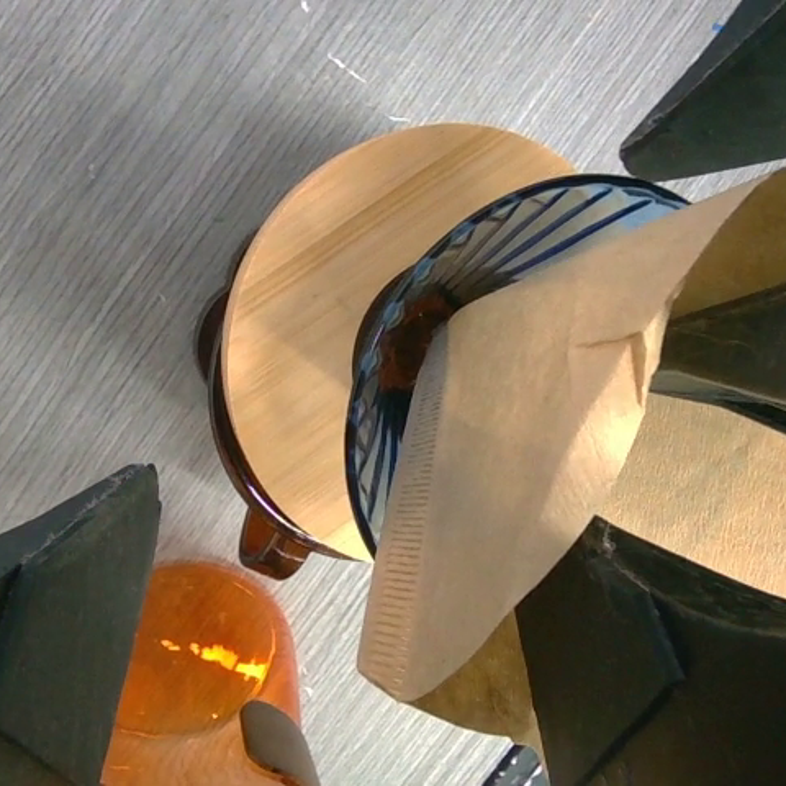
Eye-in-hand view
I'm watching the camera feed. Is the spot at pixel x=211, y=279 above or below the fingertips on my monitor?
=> above
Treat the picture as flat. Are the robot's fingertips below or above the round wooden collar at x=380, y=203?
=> below
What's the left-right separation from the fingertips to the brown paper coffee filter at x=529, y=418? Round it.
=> right: 3 centimeters
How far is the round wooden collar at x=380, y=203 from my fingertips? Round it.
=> 7 centimeters
